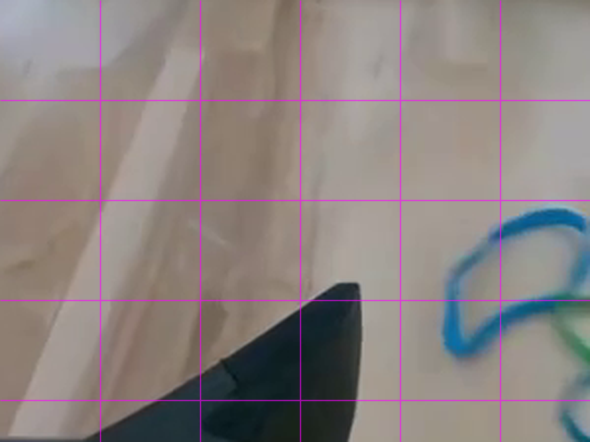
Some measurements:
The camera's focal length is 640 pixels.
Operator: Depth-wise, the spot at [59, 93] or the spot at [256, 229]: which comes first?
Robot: The spot at [256, 229].
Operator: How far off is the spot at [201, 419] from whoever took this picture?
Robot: 67 millimeters.
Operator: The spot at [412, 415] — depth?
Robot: 193 millimeters.
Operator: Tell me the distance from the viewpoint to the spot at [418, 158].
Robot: 264 millimeters.
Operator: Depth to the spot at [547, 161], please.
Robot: 259 millimeters.
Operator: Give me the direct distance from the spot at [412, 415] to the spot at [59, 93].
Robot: 209 millimeters.
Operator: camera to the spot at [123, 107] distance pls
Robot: 294 millimeters.
